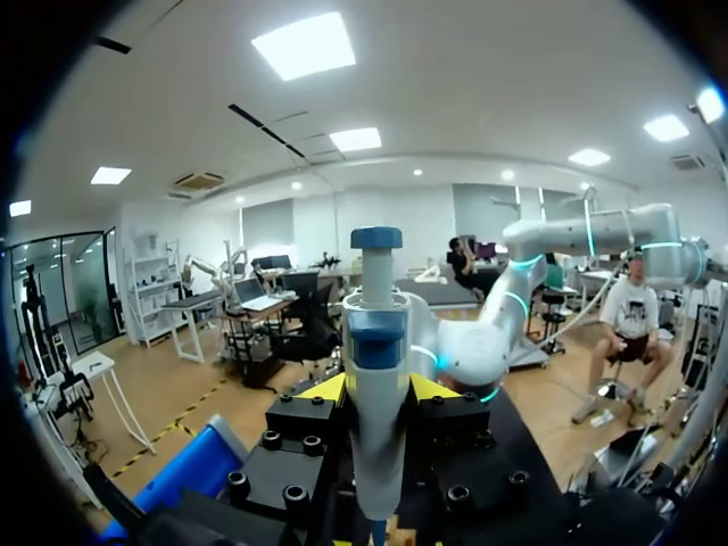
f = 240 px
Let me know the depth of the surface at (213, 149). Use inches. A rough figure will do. 84
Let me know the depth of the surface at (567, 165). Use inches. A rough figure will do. 117
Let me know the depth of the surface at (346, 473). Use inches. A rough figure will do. 16
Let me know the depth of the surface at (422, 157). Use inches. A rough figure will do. 132
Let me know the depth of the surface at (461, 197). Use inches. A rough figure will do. 196
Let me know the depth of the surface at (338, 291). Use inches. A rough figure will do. 163
